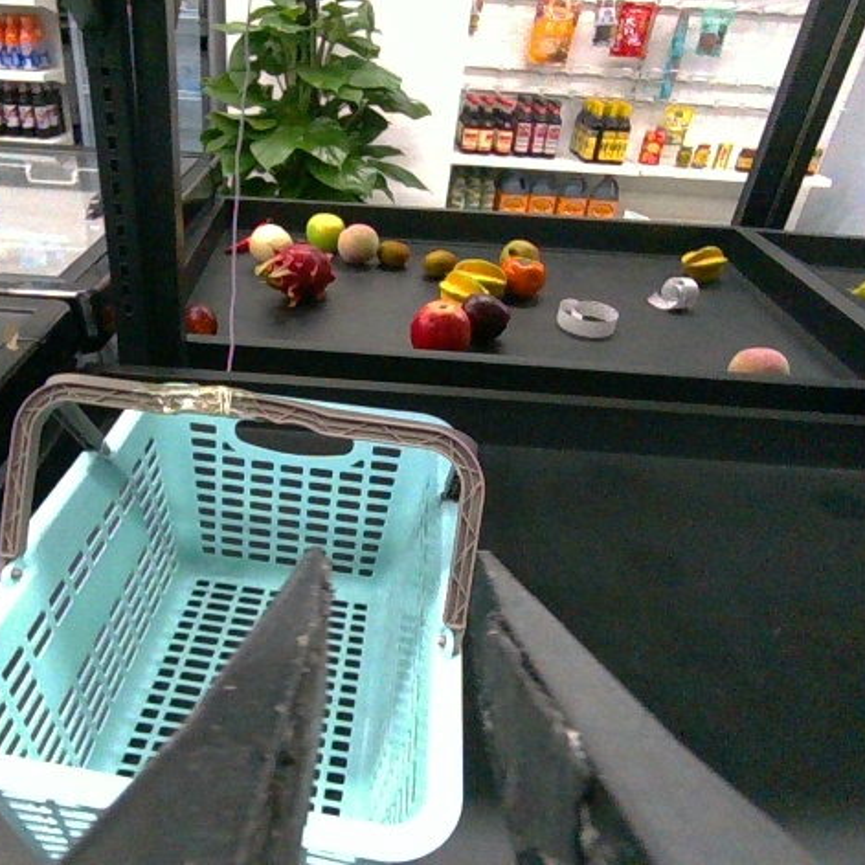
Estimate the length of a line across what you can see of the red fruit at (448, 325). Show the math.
True size ≈ 9.2 cm
Endpoints: (412, 325), (471, 325)
Size in the image = 471 − 412 = 59 px
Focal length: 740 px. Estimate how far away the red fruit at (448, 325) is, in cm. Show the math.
Distance = focal length × true size / size in the image = 740 × 9.2 / 59 = 115.4 cm
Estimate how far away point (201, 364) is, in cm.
104.2
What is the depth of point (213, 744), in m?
0.064
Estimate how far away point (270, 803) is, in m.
0.061
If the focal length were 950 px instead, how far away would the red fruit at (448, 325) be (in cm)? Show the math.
Distance = focal length × true size / size in the image = 950 × 9.2 / 59 = 148.1 cm
